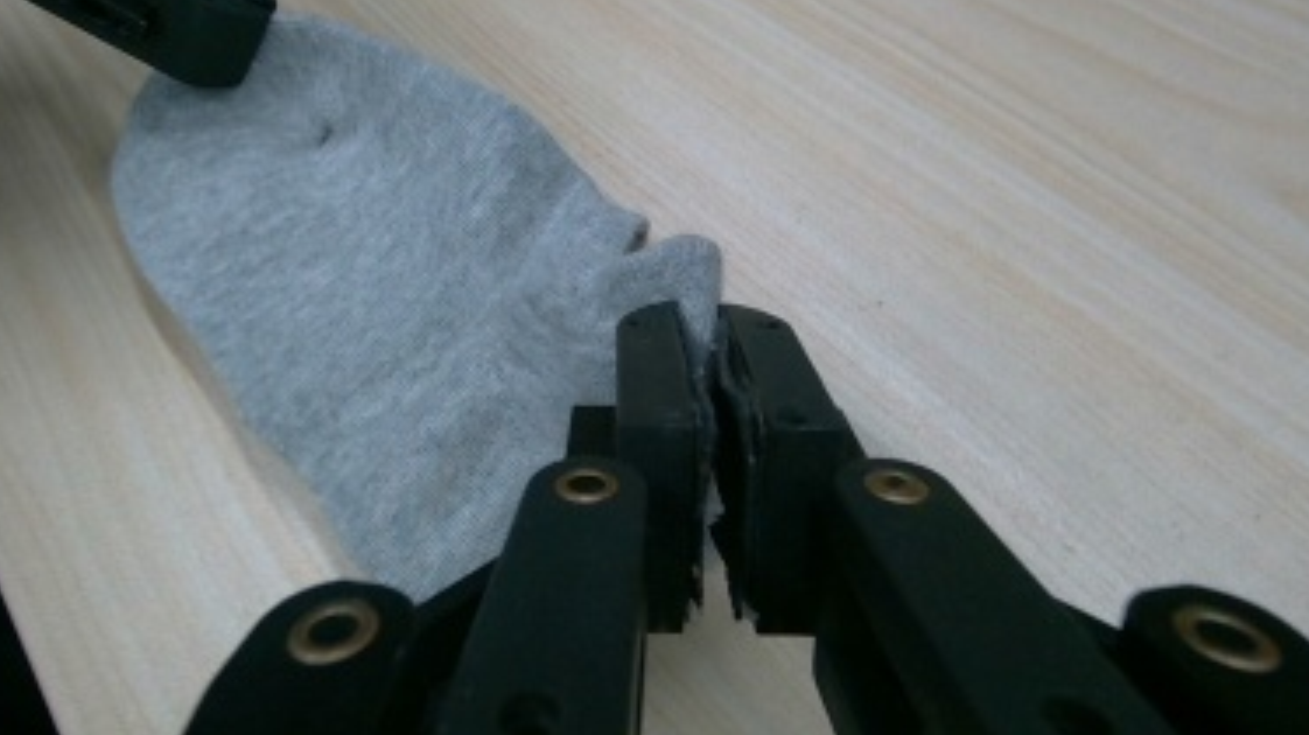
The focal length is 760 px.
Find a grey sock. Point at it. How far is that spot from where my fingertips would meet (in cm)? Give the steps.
Where the fingertips would meet: pixel (692, 362), depth ≈ 11.2 cm
Grey sock: pixel (400, 271), depth ≈ 15.5 cm
Forward = object depth - fingertip depth = 15.5 - 11.2 = 4.3 cm
Right of the fingertips ≈ -5.6 cm
Down from the fingertips ≈ -1.6 cm
Distance = √(forward² + right² + down²) = √(4.3² + (-5.6)² + (-1.6)²) = 7.2 cm
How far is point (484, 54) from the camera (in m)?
0.198
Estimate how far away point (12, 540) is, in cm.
14.7
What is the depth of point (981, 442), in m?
0.138
